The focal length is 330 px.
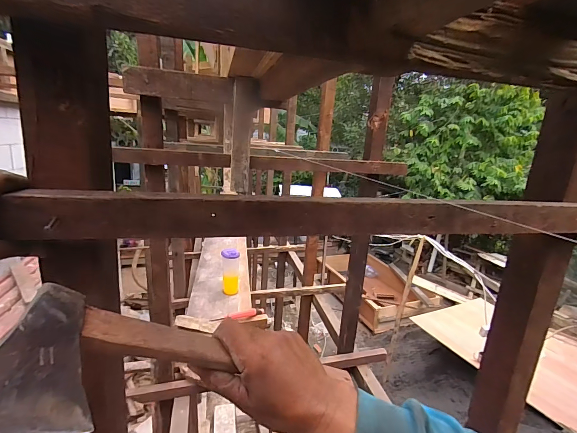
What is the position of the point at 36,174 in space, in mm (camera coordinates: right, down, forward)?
(-226, -38, 320)

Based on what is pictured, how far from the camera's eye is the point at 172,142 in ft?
4.74

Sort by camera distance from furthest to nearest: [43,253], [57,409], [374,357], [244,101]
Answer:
1. [374,357]
2. [244,101]
3. [43,253]
4. [57,409]

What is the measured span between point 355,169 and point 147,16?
0.92 metres

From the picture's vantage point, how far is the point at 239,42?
28.5 centimetres

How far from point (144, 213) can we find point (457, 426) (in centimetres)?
34.5

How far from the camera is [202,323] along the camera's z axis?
1308mm

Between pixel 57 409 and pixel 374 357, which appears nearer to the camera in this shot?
pixel 57 409

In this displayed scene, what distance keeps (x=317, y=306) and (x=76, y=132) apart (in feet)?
5.22

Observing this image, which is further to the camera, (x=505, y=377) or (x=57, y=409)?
(x=505, y=377)

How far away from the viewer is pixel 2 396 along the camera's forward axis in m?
0.17

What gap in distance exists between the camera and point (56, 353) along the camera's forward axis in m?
0.20

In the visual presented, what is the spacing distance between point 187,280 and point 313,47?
2050 mm

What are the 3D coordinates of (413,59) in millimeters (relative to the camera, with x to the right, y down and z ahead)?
(124, -155, 312)

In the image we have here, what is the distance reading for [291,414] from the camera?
0.920ft

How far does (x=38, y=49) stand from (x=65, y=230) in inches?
5.94

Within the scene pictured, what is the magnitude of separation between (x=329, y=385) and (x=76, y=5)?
1.209 ft

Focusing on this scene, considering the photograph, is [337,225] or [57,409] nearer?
[57,409]

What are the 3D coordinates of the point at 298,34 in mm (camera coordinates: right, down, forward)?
(10, -158, 286)

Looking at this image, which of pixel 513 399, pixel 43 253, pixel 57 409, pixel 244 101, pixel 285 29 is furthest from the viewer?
pixel 244 101

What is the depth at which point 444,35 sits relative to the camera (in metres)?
0.32

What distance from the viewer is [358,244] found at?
1.19 meters

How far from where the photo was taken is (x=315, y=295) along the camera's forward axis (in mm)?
1819
